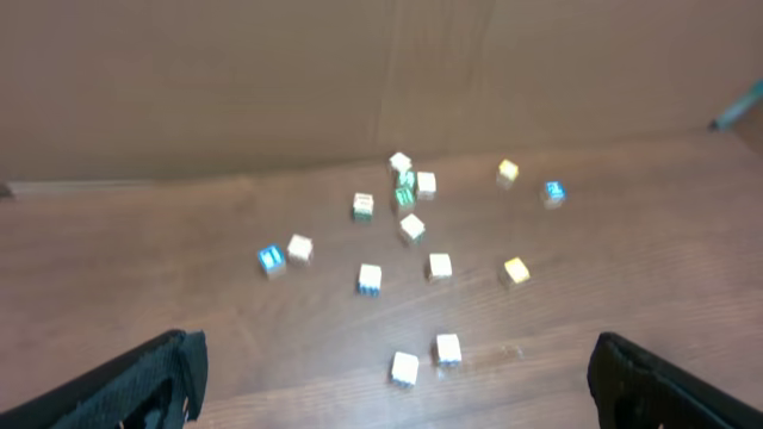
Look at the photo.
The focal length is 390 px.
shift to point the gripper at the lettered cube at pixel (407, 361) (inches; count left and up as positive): -1, -13
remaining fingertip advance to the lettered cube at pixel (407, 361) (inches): 12
